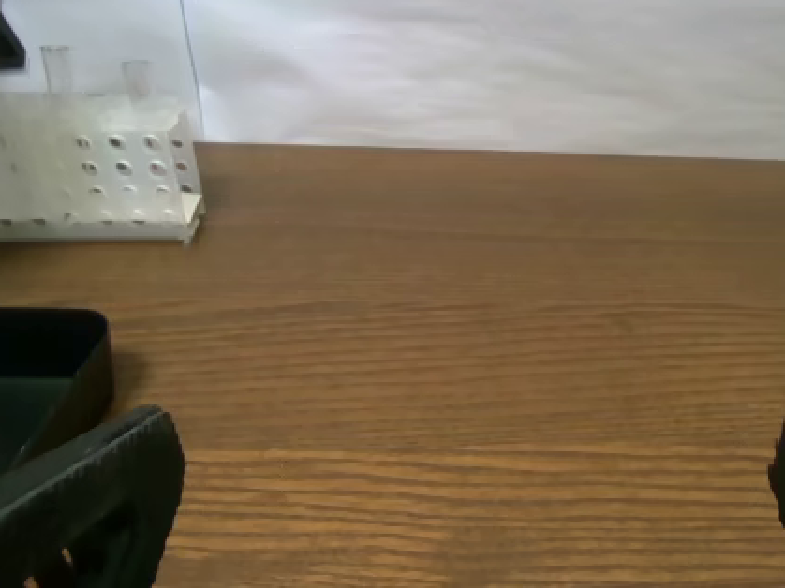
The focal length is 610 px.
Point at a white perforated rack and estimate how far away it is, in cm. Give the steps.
Position in the image: (21, 167)
Edge pixels: (39, 94), (42, 238)
Size in the image = sqrt((42 - 39)**2 + (238 - 94)**2) = 144 px
Real size ~ 10.1 cm
Distance from the camera = focal length * real size / size in the image = 610 * 10.1 / 144 = 42.8 cm
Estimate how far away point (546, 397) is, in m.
0.343
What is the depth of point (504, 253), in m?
0.467
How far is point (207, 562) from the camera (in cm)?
25.1
